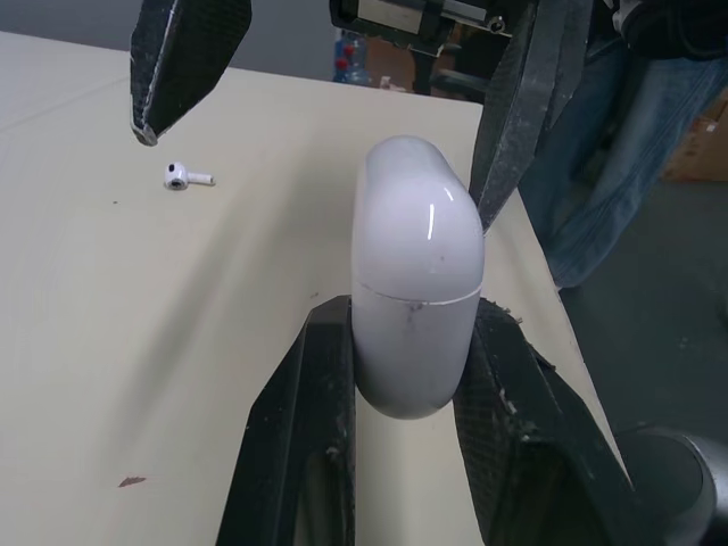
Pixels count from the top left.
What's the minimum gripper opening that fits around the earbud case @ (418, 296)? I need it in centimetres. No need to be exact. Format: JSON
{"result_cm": 2}

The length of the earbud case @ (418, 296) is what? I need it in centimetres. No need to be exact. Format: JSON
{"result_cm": 5}

